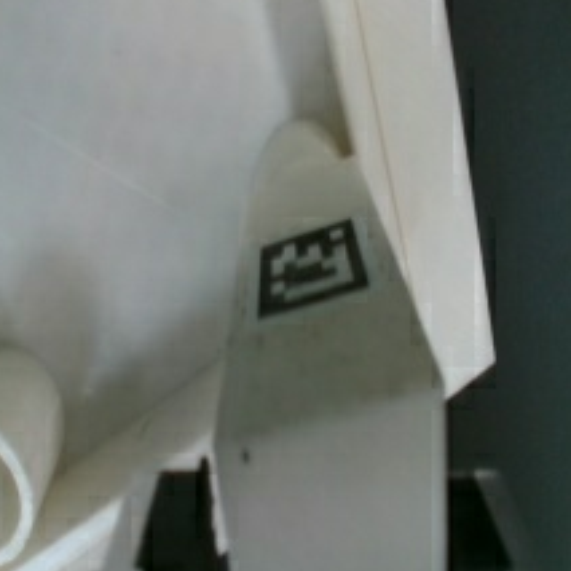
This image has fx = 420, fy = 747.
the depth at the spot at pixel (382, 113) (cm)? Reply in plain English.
In camera coordinates, the spot at pixel (382, 113) has a depth of 11.6 cm.
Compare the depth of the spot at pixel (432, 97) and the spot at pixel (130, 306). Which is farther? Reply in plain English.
Of the spot at pixel (432, 97) and the spot at pixel (130, 306), the one farther from the camera is the spot at pixel (130, 306).
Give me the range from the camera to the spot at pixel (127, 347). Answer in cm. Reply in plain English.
From the look of it, the spot at pixel (127, 347) is 15.7 cm from the camera.
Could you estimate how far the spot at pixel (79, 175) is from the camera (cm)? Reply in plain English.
The range from the camera to the spot at pixel (79, 175) is 14.1 cm.
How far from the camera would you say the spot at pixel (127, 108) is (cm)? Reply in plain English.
Along the camera's viewing axis, the spot at pixel (127, 108) is 13.7 cm out.
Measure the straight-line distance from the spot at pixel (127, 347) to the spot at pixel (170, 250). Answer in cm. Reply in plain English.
The spot at pixel (127, 347) and the spot at pixel (170, 250) are 2.8 cm apart.
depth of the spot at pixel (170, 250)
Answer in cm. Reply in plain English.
The distance from the camera to the spot at pixel (170, 250) comes out to 14.9 cm.
